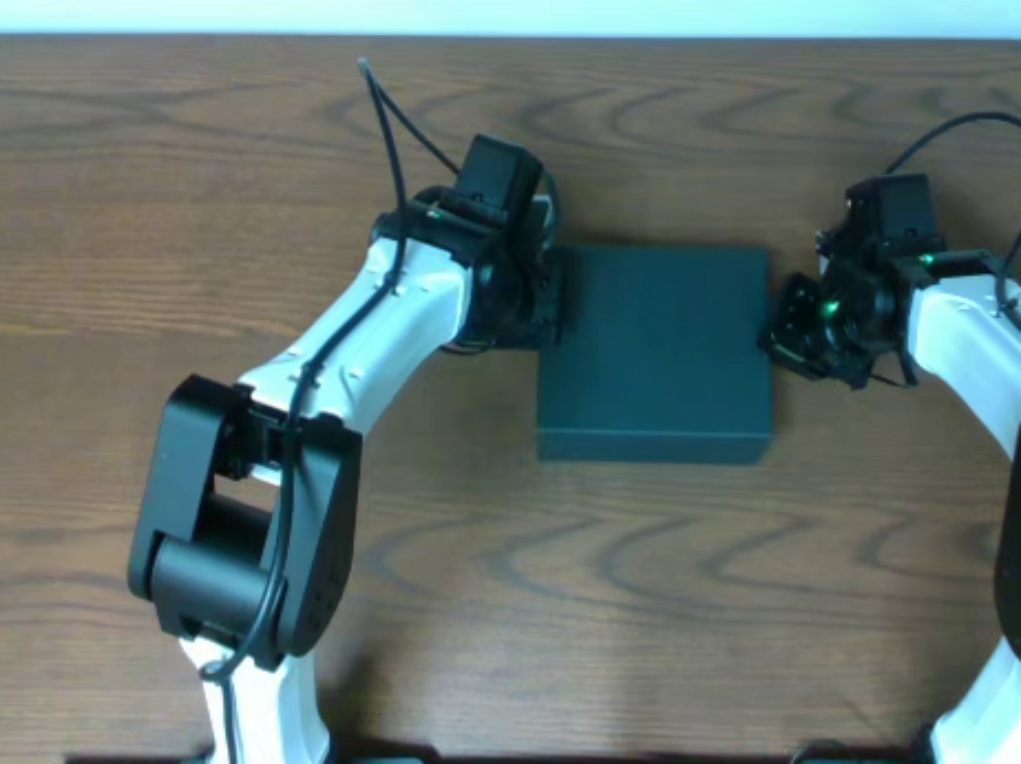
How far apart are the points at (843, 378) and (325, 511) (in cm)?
50.3
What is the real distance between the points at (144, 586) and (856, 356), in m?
0.541
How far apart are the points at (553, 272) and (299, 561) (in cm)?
39.6
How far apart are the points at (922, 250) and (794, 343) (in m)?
0.135
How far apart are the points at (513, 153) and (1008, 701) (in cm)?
47.0
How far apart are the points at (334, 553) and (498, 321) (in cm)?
30.6
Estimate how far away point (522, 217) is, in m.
0.737
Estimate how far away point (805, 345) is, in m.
0.827
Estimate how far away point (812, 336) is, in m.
0.819
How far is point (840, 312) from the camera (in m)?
0.789
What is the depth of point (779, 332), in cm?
81.8
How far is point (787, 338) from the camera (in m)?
0.821
